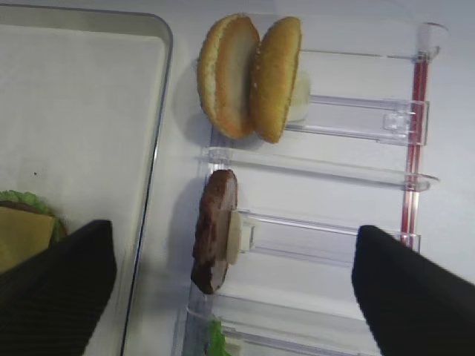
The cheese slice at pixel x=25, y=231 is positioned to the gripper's left.
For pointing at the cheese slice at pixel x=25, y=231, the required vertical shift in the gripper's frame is down.
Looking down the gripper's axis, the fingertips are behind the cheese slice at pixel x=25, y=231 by 16 centimeters.
